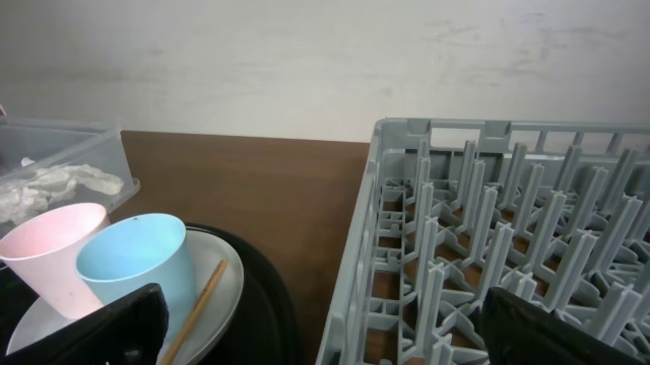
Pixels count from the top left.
Give the depth of the plate at (42, 322) relative to the camera. Spell it out.
=> twenty-eight centimetres
how much to nudge the hand left or right for the plate at (42, 322)
Spell it out.
=> left by twenty-four centimetres
How distant is the light-blue cup at (134, 254) from the gripper fingertips? Spell it out.
=> twenty-five centimetres
How far is the small pink cup at (30, 260) beyond where the jaws currently end, along the gripper axis? Spell it out.
=> twelve centimetres
How much lateral travel brings the tool tip in line with the small pink cup at (30, 260)? Spell it out.
=> left by twenty-one centimetres
Up or down, going by the wrist camera, to point the end effector at the plate at (42, 322)?
=> down
